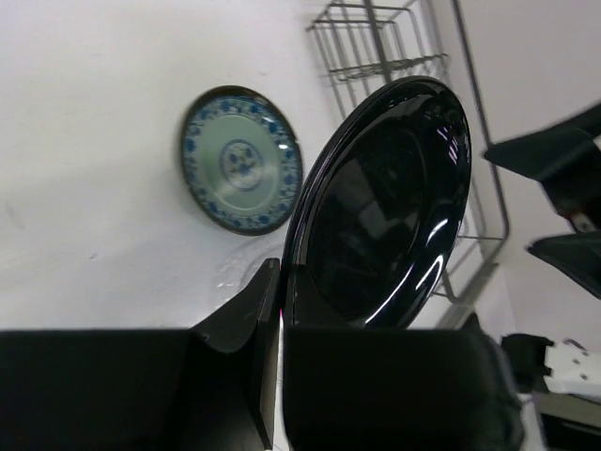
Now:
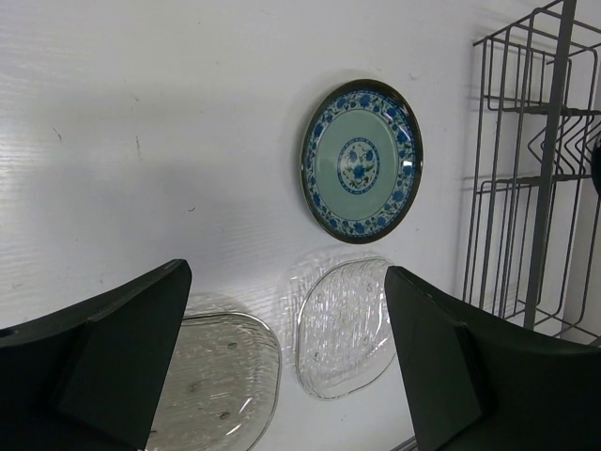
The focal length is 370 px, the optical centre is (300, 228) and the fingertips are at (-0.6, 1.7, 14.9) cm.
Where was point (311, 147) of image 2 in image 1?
[189, 162]
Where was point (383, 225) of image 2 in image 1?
[285, 210]
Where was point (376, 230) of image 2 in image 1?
[280, 216]
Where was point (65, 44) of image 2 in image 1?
out of view
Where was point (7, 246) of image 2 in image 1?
out of view
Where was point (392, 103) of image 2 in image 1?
[250, 101]
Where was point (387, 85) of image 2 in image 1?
[239, 87]
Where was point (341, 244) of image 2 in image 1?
[253, 239]
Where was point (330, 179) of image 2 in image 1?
[219, 186]
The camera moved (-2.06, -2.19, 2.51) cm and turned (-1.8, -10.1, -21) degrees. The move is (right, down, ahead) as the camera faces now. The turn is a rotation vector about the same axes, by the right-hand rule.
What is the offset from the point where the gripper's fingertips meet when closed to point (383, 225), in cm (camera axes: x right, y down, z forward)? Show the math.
In image 1: (285, 210)
Lens distortion: small
With the camera's turn undone = (285, 210) rotated by (1.8, 10.1, 21) degrees = (359, 206)
Parallax in x = 359 − 383 = -24 px
Pixels from centre = 359 − 300 = 59 px
Depth = (focal length × move right − pixels from centre × move ahead) / parallax = (370 × (-2.06) − 59 × 2.51) / (-24) = (-762.2 − 148.09) / (-24) = -910.29 / (-24) = 37.9 cm
Right of the camera = (x − centre x) × depth / focal length = (383 − 300) × 37.9 / 370 = 8.5 cm
Down from the camera = (y − centre y) × depth / focal length = (225 − 228) × 37.9 / 370 = -0.3 cm
Offset = (right, down, depth) − fingertips = (8.5, -0.3, 37.9) − (-0.6, 1.7, 14.9) = (9.1, -2.0, 23.0) cm
Between the fingers? no
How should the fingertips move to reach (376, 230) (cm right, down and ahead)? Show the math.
In image 1: (280, 216)
Lens distortion: small
With the camera's turn undone = (280, 216) rotated by (1.8, 10.1, 21) degrees = (352, 210)
Parallax in x = 352 − 376 = -24 px
Pixels from centre = 352 − 300 = 52 px
Depth = (focal length × move right − pixels from centre × move ahead) / parallax = (370 × (-2.06) − 52 × 2.51) / (-24) = (-762.2 − 130.52) / (-24) = -892.72 / (-24) = 37.2 cm
Right of the camera = (x − centre x) × depth / focal length = (376 − 300) × 37.2 / 370 = 7.6 cm
Down from the camera = (y − centre y) × depth / focal length = (230 − 228) × 37.2 / 370 = 0.2 cm
Offset = (right, down, depth) − fingertips = (7.6, 0.2, 37.2) − (-0.6, 1.7, 14.9) = (8.2, -1.5, 22.3) cm
Between the fingers? no
